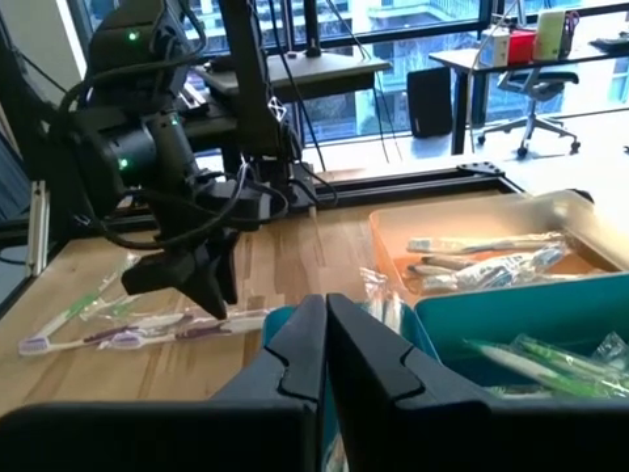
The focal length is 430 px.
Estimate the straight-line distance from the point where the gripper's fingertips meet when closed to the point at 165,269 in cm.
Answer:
24.5

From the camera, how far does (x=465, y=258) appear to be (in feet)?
1.682

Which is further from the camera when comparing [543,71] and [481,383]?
[543,71]

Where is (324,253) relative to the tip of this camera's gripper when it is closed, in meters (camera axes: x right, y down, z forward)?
(0.009, 0.006, 0.479)

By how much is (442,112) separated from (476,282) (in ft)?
10.506

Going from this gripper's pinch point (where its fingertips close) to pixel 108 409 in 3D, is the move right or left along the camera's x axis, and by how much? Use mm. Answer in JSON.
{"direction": "left", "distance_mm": 21}

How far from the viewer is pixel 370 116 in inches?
142.25

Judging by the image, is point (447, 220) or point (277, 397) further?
point (447, 220)

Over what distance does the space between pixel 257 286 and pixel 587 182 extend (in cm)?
288.6

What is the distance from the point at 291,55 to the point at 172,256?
4.455 feet

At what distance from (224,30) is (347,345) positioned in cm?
57.6

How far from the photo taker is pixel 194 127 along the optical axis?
3.370ft

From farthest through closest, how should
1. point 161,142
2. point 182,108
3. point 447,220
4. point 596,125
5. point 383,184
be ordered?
point 596,125 > point 182,108 > point 383,184 > point 447,220 > point 161,142

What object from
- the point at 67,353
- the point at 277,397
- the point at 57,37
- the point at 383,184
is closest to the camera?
the point at 277,397

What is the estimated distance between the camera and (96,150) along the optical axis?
0.925 feet

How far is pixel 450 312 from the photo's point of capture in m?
0.376

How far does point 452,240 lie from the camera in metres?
0.543

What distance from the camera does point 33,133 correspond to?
1.973ft

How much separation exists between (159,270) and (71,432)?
30.8 cm

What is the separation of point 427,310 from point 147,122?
0.942 feet

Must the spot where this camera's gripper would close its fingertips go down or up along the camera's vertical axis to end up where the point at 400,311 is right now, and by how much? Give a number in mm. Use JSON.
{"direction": "down", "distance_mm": 45}

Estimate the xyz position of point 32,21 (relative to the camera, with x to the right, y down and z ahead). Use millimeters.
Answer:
(-2034, -1543, 2896)

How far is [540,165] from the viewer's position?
3073mm

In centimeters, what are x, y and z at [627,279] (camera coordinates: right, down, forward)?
(27.3, 3.9, 38.3)

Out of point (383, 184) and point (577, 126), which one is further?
point (577, 126)

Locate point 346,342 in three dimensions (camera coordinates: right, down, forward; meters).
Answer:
(0.006, 0.020, 0.080)

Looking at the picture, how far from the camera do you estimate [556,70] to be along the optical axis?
3083 mm
